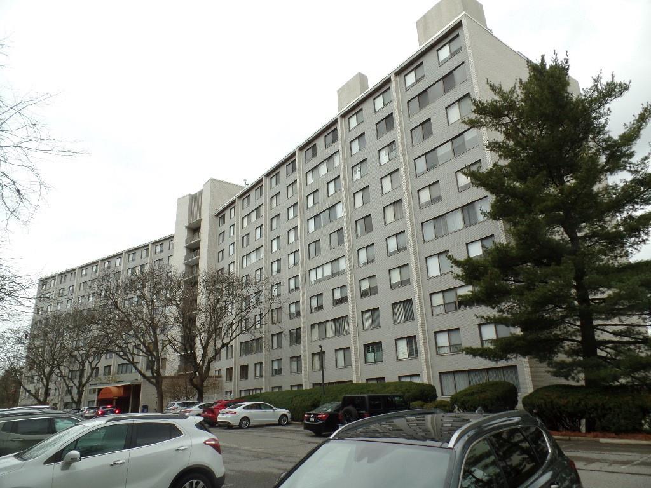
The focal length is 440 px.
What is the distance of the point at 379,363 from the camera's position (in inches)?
1298

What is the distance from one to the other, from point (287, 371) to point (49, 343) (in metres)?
25.9

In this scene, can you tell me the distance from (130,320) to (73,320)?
940 centimetres

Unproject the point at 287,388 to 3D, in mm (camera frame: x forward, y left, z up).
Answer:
(41875, 3626, -13634)

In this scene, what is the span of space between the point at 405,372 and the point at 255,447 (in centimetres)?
1726

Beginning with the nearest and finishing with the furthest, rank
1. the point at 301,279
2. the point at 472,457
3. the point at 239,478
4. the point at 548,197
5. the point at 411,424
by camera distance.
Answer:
1. the point at 472,457
2. the point at 411,424
3. the point at 239,478
4. the point at 548,197
5. the point at 301,279

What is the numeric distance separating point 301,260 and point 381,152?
531 inches

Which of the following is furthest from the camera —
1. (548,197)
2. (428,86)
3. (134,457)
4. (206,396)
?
(206,396)

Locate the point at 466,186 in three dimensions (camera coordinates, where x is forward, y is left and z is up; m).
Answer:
(29.25, -9.31, 3.79)

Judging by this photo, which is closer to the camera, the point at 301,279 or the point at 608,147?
the point at 608,147

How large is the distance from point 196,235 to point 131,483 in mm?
63399

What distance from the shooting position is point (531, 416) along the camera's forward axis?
4367 mm

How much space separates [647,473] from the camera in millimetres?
9117

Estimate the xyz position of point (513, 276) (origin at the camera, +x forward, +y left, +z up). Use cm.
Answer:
(1870, -794, -138)

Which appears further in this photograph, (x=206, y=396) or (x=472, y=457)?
(x=206, y=396)

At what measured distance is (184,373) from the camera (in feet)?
163

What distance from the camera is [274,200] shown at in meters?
50.8

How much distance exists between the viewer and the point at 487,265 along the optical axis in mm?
17938

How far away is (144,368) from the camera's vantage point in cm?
6669

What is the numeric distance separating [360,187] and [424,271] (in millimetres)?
10690

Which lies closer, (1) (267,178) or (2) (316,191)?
(2) (316,191)

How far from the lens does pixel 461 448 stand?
3.19 meters

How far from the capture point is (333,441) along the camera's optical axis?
386 cm
